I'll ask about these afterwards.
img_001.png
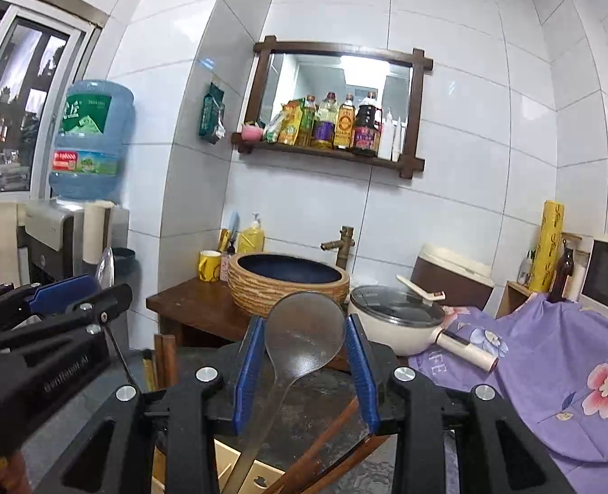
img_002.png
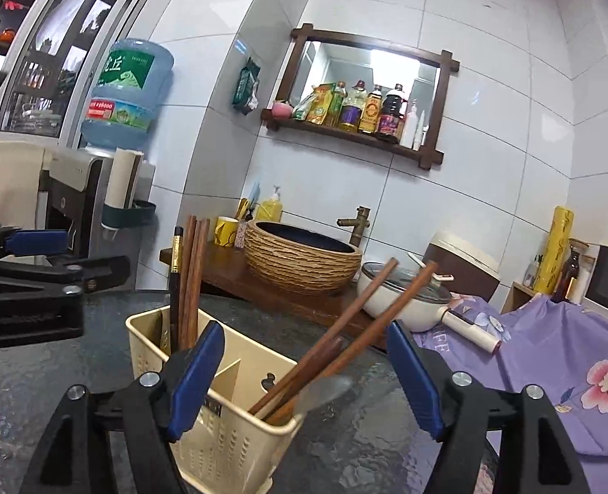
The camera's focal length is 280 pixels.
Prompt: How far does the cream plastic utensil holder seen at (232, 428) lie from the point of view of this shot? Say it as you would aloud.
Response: Fourteen centimetres.

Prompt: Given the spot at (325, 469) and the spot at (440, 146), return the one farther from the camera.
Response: The spot at (440, 146).

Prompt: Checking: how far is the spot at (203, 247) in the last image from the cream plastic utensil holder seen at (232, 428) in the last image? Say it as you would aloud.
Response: Fifteen centimetres.

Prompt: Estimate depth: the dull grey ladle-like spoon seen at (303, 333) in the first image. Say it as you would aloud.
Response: Twelve centimetres.

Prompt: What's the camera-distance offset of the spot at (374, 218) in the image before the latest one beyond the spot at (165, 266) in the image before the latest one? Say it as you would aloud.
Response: Twenty centimetres.

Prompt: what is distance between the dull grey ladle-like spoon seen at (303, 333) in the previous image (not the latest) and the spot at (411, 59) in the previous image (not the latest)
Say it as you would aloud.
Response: One hundred twenty centimetres.

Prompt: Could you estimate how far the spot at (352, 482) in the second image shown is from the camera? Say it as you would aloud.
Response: Twenty-two centimetres.

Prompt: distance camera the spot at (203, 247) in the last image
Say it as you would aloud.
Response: Twenty-four centimetres.

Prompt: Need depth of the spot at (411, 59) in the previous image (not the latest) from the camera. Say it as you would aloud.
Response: Eighty-nine centimetres.

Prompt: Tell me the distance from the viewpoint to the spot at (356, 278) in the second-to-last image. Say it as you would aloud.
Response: One hundred nine centimetres.

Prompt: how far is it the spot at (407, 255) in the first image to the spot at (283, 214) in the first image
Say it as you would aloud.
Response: Fifty-two centimetres.

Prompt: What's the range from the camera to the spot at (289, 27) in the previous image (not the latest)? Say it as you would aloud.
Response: One hundred centimetres.

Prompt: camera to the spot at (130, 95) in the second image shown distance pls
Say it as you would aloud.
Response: Sixty-five centimetres.

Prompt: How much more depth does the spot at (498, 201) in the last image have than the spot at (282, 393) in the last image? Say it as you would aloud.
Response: Seventy-seven centimetres.

